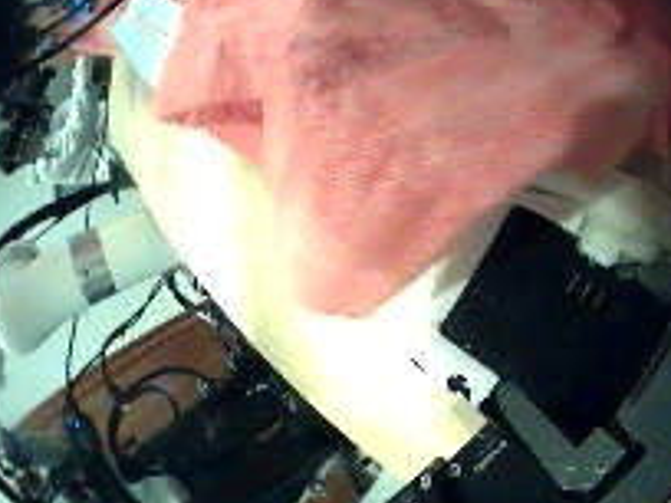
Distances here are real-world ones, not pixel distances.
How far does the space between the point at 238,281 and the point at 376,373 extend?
0.12m

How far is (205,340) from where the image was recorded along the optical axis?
4.841 ft

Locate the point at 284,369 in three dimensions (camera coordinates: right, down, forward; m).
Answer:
(-0.042, 0.090, 0.179)

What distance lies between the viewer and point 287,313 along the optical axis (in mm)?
144

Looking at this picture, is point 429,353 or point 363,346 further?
point 363,346

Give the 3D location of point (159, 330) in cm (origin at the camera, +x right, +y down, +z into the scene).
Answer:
(-114.3, 45.8, 136.9)

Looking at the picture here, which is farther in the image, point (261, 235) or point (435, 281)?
point (261, 235)

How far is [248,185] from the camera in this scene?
0.421ft

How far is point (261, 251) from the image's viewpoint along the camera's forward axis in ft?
0.46

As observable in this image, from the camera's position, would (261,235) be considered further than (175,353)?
No

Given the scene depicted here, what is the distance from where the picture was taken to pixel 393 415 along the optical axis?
115mm

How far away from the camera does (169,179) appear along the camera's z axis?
0.680 feet

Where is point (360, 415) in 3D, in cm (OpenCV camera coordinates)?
(1.3, 10.4, 13.6)

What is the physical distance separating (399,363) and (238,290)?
5.06 inches

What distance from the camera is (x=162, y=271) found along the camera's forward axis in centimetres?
32.5

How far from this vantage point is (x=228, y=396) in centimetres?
25.7

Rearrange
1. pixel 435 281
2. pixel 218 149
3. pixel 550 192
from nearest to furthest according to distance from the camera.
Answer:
pixel 550 192, pixel 435 281, pixel 218 149

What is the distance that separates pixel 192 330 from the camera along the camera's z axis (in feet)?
4.83

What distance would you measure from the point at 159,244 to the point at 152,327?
4.891 ft

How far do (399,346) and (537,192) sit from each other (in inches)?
3.03

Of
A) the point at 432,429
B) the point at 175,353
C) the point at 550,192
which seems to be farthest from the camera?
the point at 175,353

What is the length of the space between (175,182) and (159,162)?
0.163 feet

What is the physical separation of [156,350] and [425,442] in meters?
1.74
